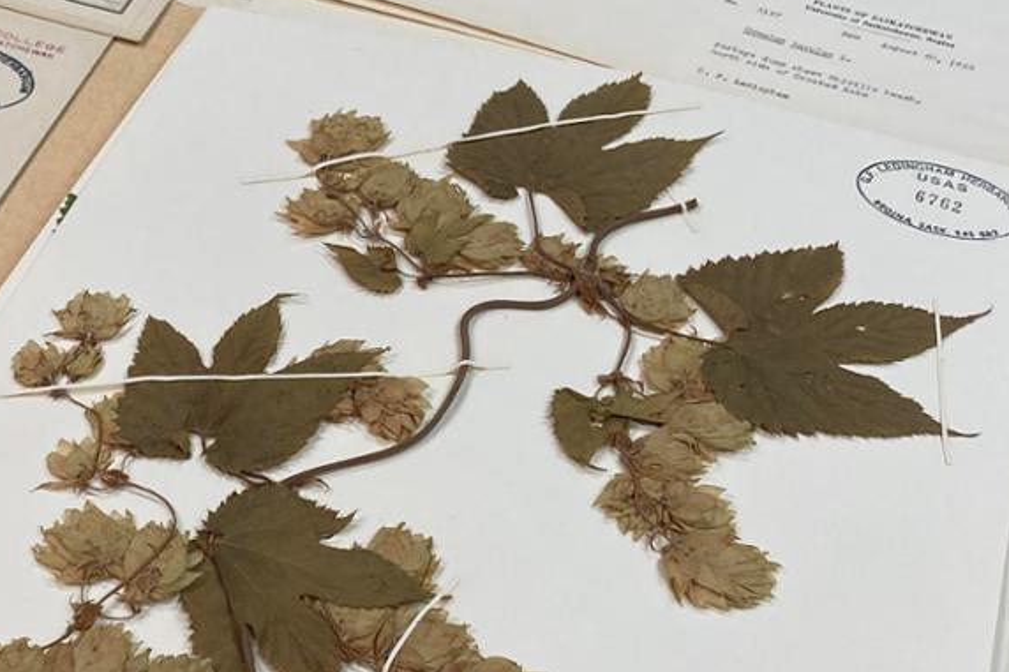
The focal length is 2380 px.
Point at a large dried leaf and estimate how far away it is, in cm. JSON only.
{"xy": [810, 346], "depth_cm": 78.9}
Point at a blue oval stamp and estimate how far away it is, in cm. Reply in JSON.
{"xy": [941, 200], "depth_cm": 83.1}
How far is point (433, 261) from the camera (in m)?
0.82
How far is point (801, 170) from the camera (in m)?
0.84
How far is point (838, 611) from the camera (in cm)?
73.0
